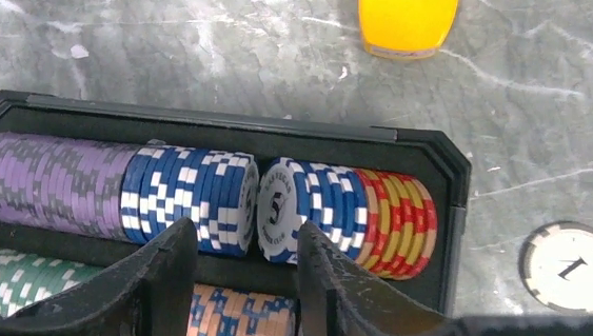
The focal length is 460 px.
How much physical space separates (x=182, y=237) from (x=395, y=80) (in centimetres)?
14.3

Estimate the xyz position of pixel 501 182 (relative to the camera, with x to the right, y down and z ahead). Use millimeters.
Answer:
(94, 7, 215)

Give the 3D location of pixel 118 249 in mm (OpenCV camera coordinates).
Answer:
(-72, 33, 180)

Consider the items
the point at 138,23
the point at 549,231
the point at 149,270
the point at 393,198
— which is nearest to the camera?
the point at 149,270

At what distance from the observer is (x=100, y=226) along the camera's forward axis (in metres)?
0.170

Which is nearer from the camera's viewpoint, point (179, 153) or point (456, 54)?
point (179, 153)

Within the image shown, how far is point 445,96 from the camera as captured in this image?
0.220 metres

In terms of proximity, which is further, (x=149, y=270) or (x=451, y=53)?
(x=451, y=53)

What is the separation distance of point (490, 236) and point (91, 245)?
177mm

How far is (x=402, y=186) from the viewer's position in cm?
16.4

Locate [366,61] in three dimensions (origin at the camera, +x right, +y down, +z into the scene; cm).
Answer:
(3.4, -5.2, 22.5)

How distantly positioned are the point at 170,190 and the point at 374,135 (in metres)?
0.077

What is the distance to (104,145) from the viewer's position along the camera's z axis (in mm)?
177

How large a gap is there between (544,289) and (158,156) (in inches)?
6.97

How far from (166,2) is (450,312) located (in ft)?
0.661

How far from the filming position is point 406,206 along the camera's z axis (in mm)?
160

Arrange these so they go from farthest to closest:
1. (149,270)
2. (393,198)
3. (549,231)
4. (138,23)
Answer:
(138,23), (549,231), (393,198), (149,270)

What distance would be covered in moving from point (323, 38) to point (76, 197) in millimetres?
138

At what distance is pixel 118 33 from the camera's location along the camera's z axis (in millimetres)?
242

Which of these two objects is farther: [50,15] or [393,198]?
[50,15]

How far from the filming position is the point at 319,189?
0.164m

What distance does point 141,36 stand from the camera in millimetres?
240

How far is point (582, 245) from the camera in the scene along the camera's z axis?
0.679 feet
